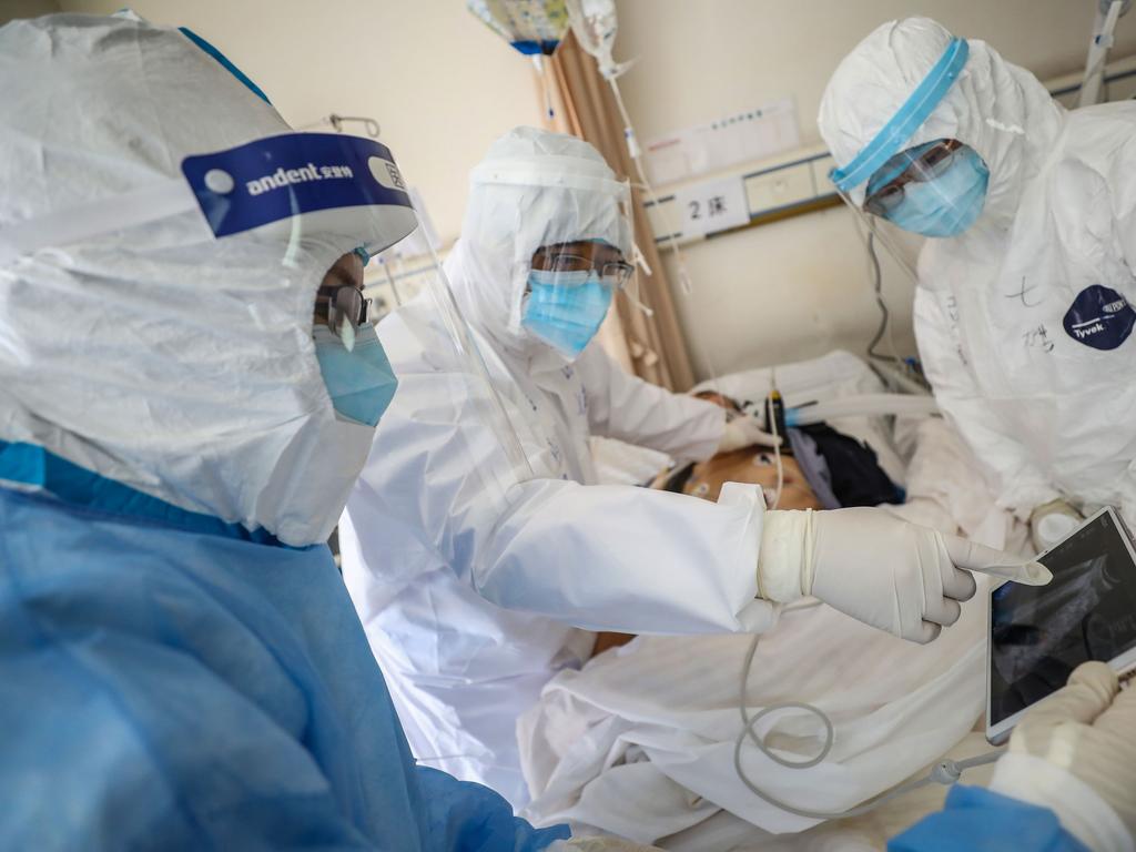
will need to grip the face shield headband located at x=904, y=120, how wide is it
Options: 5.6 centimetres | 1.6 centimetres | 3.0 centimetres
3.0 centimetres
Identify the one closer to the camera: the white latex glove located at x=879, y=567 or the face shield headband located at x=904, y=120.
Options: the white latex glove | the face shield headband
the white latex glove
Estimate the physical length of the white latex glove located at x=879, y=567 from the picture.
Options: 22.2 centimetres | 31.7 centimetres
22.2 centimetres
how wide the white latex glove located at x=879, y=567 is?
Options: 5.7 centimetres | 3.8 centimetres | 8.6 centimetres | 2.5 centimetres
8.6 centimetres
